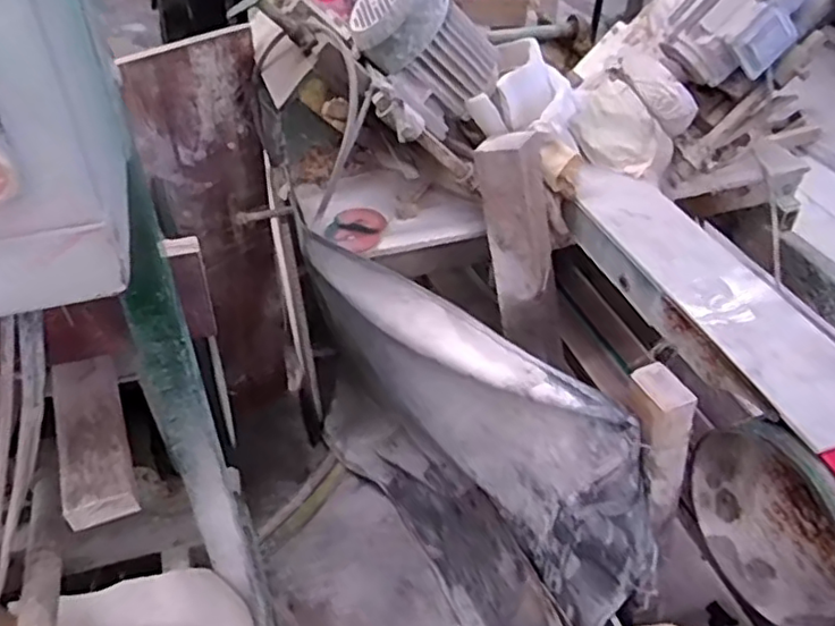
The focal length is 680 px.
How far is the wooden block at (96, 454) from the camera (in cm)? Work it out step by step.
Edge pixels: (75, 361), (103, 523)
True size ≈ 18.9 cm
Size in the image = √((103 - 75)² + (523 - 361)²) = 164 px
Depth = focal length × true size / size in the image = 680 × 18.9 / 164 = 78.4 cm
